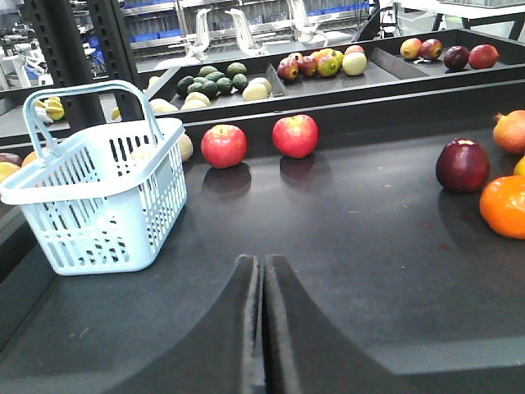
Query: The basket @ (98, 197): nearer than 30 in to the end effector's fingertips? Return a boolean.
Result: True
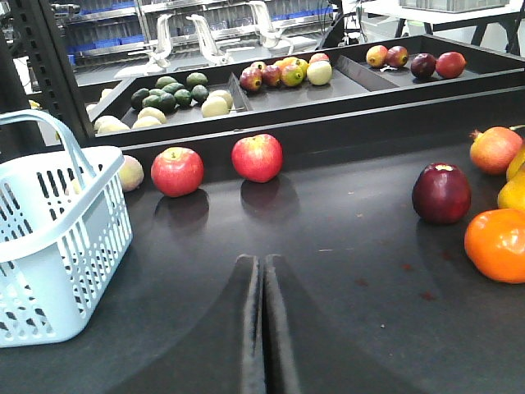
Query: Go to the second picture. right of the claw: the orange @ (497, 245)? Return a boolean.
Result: True
